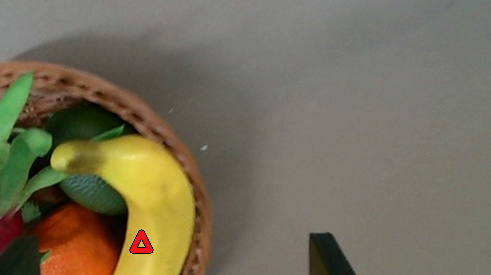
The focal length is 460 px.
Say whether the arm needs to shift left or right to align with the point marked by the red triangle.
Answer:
left
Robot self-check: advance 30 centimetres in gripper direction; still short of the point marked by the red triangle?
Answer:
nope
